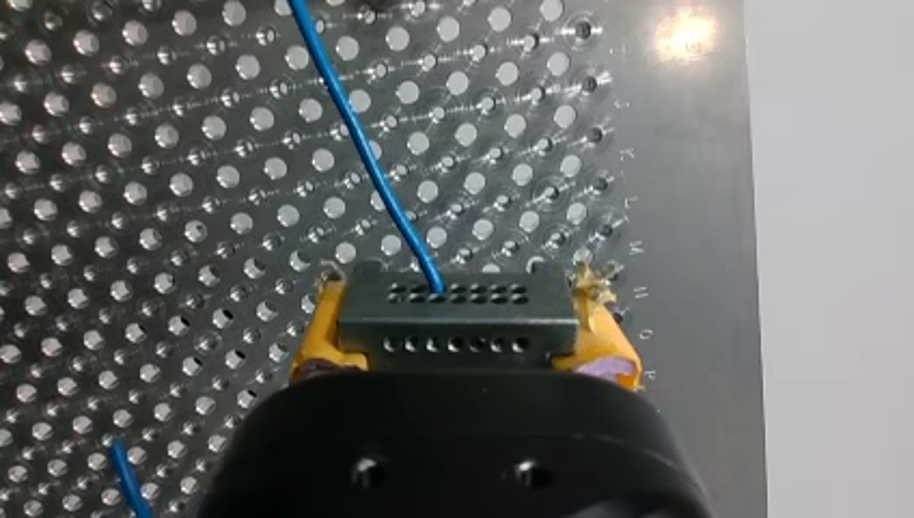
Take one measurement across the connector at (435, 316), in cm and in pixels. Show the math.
True size ≈ 4.5 cm
Endpoints: (339, 315), (576, 318)
Apparent size = √((576 − 339)² + (318 − 315)²) = 237 px
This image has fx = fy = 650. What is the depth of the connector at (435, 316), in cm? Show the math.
Distance = focal length × true size / apparent size = 650 × 4.5 / 237 = 12.3 cm
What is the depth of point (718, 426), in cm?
30.8
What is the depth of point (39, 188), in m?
0.275
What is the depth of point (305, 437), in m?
0.083
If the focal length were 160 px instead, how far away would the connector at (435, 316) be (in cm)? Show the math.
Distance = focal length × true size / apparent size = 160 × 4.5 / 237 = 3.0 cm
